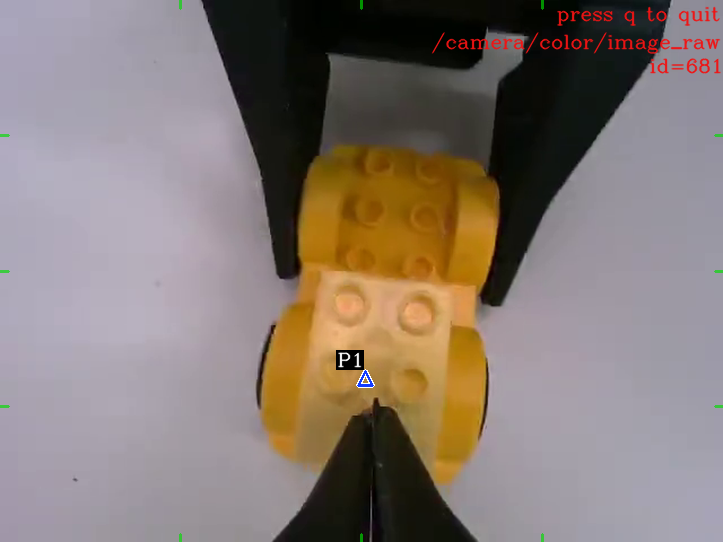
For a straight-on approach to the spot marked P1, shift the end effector 0.1 inches to the left and 0.2 inches up.
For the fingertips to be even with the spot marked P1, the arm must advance 0.5 inches.
